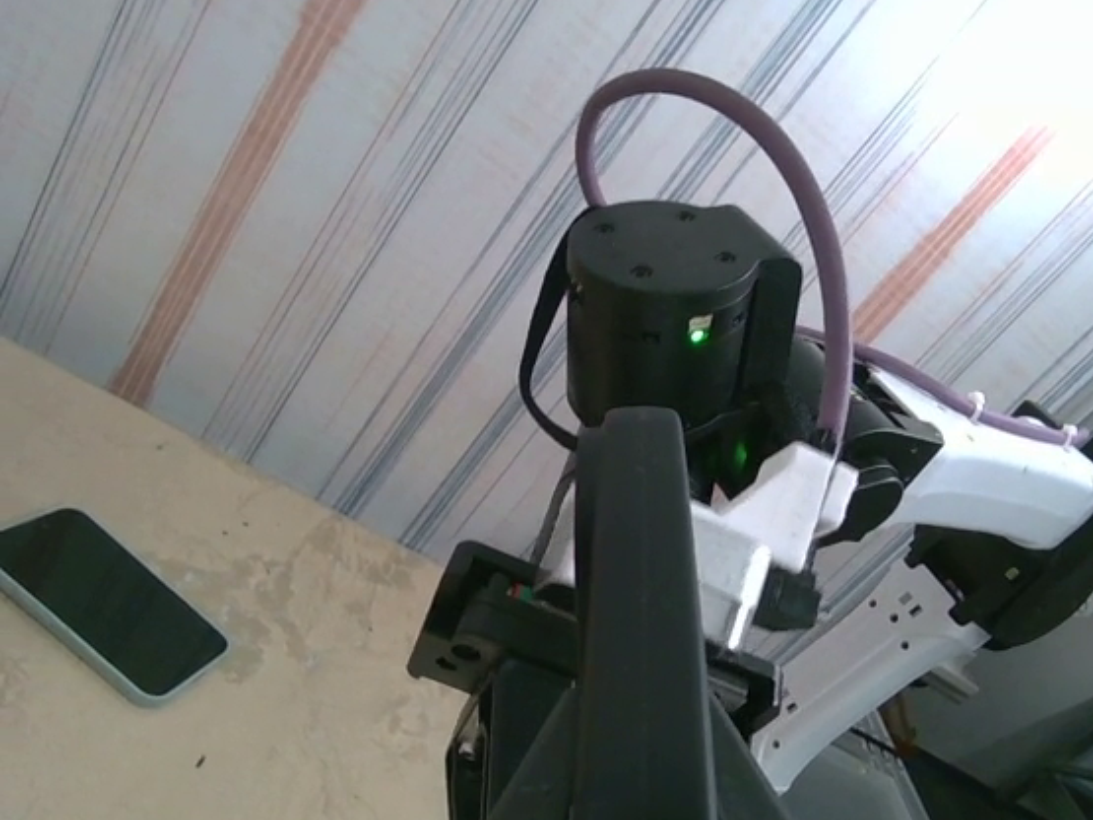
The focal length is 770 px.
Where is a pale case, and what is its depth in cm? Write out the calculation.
Position in the image: (109, 604)
Endpoints: (66, 645), (140, 559)
Span in the image = sqrt((140 - 66)^2 + (645 - 559)^2) = 113 px
Actual span: about 7.5 cm
Distance from the camera = focal length * actual span / span in the image = 770 * 7.5 / 113 = 51.1 cm
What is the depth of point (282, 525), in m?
0.651
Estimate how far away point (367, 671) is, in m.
0.591
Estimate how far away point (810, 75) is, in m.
0.632
